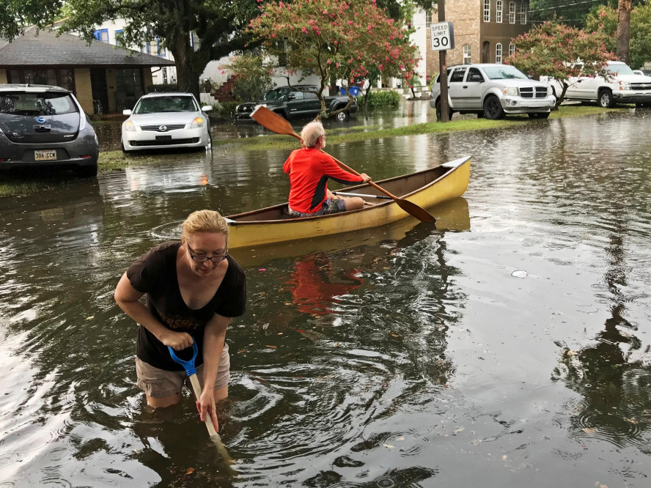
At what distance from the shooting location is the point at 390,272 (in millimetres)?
7360

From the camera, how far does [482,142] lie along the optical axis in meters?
19.2

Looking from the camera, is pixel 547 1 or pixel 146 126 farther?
pixel 547 1

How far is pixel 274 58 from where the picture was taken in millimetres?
42501

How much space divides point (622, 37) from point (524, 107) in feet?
41.7

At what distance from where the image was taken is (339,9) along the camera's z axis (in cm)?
2183

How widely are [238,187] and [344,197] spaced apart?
411cm

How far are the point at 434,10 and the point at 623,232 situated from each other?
4276cm

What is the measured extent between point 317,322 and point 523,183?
23.8 feet

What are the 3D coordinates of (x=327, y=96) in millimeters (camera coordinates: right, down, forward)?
(99, -7558, 37699)

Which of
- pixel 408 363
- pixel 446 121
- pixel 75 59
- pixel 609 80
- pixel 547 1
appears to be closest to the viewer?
pixel 408 363

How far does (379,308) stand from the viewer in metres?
6.29

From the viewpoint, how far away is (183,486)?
3716 millimetres

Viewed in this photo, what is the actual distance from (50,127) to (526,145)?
10.9 m

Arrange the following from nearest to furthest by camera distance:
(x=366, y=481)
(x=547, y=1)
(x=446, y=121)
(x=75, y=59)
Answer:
(x=366, y=481) → (x=446, y=121) → (x=75, y=59) → (x=547, y=1)

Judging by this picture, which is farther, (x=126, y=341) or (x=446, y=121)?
(x=446, y=121)

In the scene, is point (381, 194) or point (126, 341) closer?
point (126, 341)

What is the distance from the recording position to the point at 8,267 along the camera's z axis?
795 cm

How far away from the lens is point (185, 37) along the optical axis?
2894cm

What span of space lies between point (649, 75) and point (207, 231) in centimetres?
3417

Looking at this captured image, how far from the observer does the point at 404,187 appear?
1107 centimetres

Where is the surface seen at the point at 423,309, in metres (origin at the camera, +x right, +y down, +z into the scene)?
(0.82, 0.55, 6.18)

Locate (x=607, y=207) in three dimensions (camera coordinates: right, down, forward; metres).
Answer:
(3.81, -0.49, 9.85)
